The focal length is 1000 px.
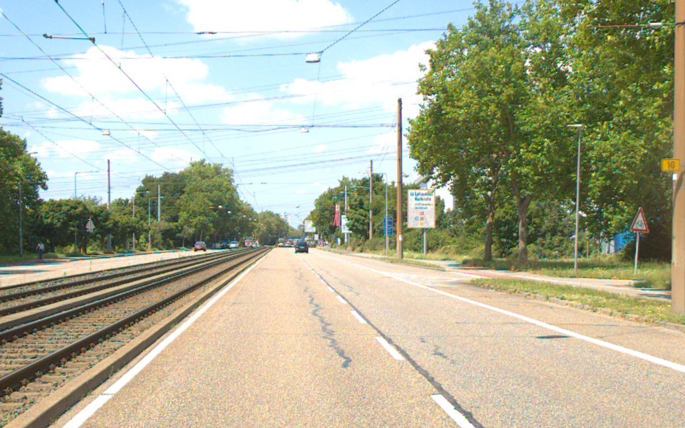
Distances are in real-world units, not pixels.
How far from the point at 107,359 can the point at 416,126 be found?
137 ft

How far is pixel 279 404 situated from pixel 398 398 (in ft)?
4.02

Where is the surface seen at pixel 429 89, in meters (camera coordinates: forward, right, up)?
(53.08, 4.60, 6.25)

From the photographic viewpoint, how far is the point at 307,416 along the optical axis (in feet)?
28.1

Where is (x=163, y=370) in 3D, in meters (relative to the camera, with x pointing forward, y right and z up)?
(11.57, -2.09, -1.75)

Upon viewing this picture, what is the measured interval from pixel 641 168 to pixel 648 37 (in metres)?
30.4

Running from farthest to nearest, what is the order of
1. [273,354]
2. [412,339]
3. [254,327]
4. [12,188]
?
[12,188] → [254,327] → [412,339] → [273,354]

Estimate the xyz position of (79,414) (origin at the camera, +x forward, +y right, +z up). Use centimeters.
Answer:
(854, -228, -165)

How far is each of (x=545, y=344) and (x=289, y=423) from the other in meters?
7.93

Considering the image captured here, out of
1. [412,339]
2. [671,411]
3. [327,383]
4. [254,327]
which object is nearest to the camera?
[671,411]

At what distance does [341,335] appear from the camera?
16549 millimetres

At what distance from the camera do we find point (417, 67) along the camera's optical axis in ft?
185

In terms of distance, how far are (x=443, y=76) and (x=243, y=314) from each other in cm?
3406

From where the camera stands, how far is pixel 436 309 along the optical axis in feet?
76.0

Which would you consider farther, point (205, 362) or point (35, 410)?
point (205, 362)

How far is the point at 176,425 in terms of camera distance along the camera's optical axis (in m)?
8.19

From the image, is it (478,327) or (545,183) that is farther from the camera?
(545,183)

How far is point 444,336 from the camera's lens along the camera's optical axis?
54.8ft

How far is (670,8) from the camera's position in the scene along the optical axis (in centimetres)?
2372

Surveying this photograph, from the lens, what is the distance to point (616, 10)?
85.5ft

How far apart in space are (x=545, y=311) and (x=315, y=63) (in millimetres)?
20030

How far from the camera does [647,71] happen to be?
24.7m

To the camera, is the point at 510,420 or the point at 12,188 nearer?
the point at 510,420
